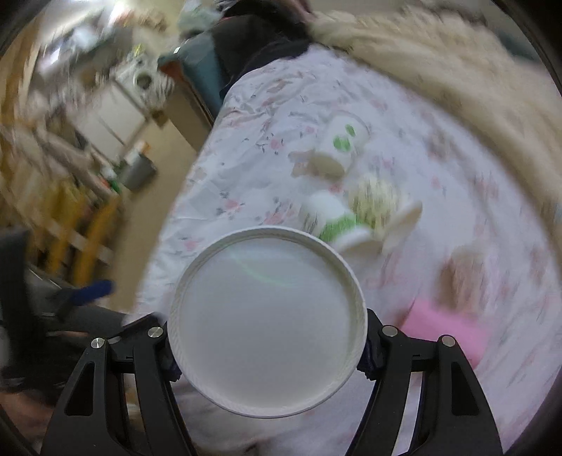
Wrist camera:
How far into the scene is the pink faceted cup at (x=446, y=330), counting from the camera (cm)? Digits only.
13.0
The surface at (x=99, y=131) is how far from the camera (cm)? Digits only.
150.9
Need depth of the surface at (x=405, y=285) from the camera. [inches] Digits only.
8.0
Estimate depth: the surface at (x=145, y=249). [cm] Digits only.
104.7
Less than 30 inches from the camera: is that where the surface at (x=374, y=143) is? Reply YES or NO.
YES.
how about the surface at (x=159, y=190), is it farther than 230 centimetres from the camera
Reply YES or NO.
NO.
